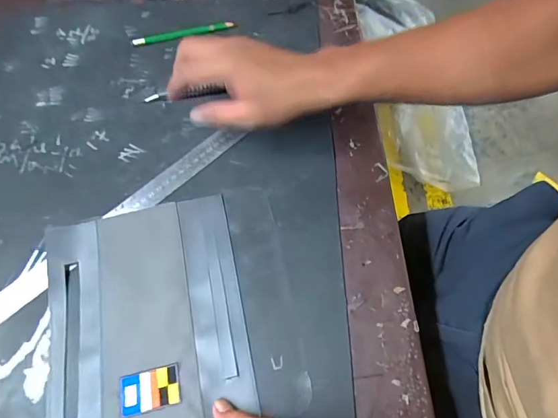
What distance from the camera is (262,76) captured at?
13.80 inches

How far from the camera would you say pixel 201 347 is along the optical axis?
352 millimetres

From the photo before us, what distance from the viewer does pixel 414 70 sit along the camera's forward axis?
0.356 metres

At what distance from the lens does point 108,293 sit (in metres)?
0.381

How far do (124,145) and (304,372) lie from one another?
12.65 inches

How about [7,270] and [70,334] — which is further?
[7,270]

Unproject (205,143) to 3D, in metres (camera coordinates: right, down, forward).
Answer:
(-0.083, -0.074, 0.453)

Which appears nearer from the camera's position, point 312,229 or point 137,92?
point 312,229

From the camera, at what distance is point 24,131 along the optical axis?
49.0 centimetres

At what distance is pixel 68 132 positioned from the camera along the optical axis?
48.3cm

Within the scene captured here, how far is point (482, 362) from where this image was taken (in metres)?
0.382

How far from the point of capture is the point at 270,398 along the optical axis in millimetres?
326

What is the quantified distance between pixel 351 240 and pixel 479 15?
0.235 metres

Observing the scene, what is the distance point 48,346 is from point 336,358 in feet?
0.857

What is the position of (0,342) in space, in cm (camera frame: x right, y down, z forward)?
(-25.4, 12.2, 37.5)

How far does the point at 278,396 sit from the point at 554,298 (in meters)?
0.224

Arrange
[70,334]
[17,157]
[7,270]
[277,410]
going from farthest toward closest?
1. [17,157]
2. [7,270]
3. [70,334]
4. [277,410]

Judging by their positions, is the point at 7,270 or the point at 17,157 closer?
the point at 7,270

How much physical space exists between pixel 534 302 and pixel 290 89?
10.45 inches

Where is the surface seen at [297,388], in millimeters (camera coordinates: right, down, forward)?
(16, 150, 331)

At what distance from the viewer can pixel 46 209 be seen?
1.434 ft

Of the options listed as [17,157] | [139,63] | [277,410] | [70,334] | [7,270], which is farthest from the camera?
[139,63]

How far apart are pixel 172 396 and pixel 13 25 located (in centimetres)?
58.1
